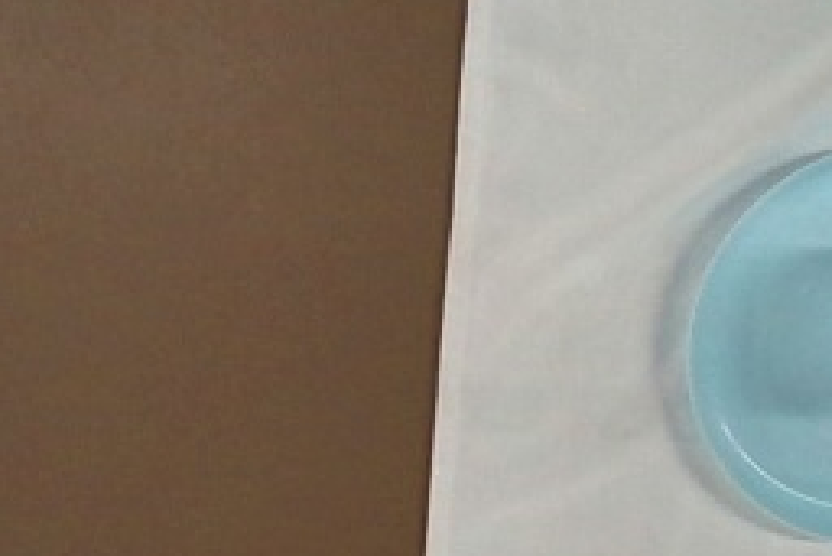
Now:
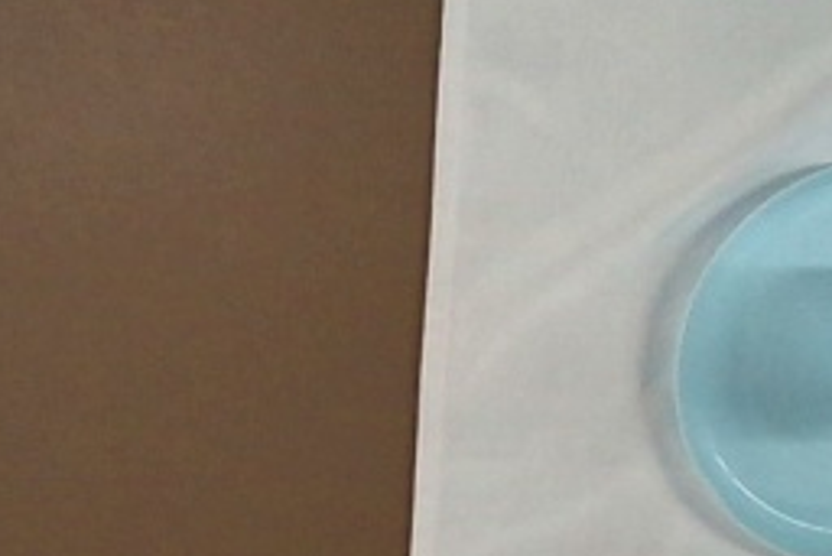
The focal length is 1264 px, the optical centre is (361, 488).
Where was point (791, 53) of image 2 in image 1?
[804, 41]
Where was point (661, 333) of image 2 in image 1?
[674, 311]
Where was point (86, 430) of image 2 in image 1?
[113, 398]
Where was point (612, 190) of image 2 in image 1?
[629, 171]
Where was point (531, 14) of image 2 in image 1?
out of view
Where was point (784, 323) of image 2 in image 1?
[794, 303]
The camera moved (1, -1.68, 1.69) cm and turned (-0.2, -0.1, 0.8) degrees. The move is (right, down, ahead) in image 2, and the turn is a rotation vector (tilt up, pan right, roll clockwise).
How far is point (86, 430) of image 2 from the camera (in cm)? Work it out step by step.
Match in image 1: (113, 398)
Lens distortion: small
Corrected for the turn = (113, 398) rotated by (0.2, 0.1, -0.8) degrees = (114, 397)
Shift in y = 397 − 430 = -33 px
Pixels from centre = 397 − 488 = -91 px
Depth = (focal length × move down − pixels from centre × move ahead) ÷ shift = (1264 × (-1.68) − (-91) × 1.69) ÷ (-33) = (-2123.52 − (-153.79)) ÷ (-33) = -1969.73 ÷ (-33) = 59.7 cm
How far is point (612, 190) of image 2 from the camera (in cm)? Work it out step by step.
Match in image 1: (629, 171)
Lens distortion: small
Corrected for the turn = (629, 171) rotated by (0.2, 0.1, -0.8) degrees = (627, 162)
Shift in y = 162 − 190 = -28 px
Pixels from centre = 162 − 488 = -326 px
Depth = (focal length × move down − pixels from centre × move ahead) ÷ shift = (1264 × (-1.68) − (-326) × 1.69) ÷ (-28) = (-2123.52 − (-550.94)) ÷ (-28) = -1572.58 ÷ (-28) = 56.2 cm
